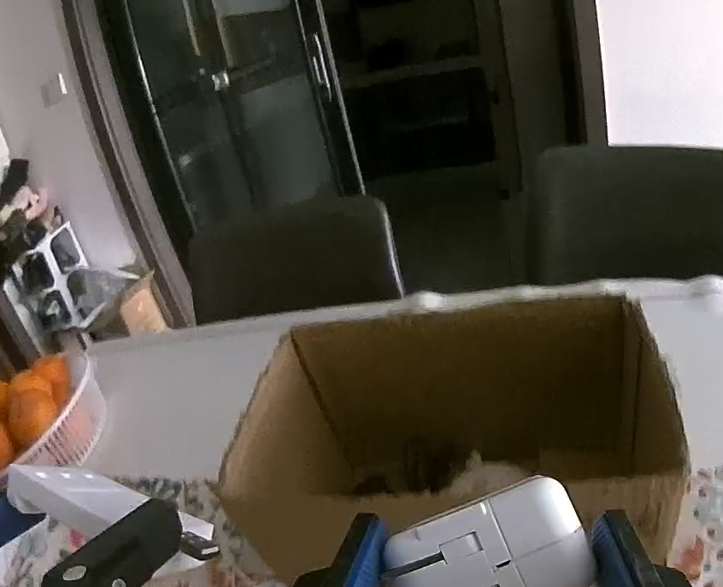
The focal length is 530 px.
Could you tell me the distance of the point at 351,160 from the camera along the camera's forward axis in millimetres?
1582

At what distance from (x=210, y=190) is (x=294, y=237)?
116.6 cm

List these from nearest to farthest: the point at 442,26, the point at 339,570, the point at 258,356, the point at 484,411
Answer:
the point at 339,570 < the point at 484,411 < the point at 258,356 < the point at 442,26

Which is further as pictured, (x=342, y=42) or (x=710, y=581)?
(x=342, y=42)

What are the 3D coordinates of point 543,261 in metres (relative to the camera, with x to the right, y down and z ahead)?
(0.273, -0.054, 0.770)

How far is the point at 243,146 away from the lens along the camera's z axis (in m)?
1.69

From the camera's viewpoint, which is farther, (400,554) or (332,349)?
(332,349)

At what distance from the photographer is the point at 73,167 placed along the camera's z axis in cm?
173.2

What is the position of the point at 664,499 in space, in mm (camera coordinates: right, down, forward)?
(125, 84, 181)

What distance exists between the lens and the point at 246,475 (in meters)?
0.28

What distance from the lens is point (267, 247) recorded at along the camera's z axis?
0.79 m

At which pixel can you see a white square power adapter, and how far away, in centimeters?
(492,570), 9.2 centimeters

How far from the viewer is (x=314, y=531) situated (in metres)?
0.24

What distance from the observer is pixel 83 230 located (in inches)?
73.38

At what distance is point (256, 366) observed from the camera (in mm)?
642

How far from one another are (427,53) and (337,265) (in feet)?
7.97

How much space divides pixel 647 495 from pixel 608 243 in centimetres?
61.1

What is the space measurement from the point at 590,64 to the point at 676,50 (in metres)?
0.23
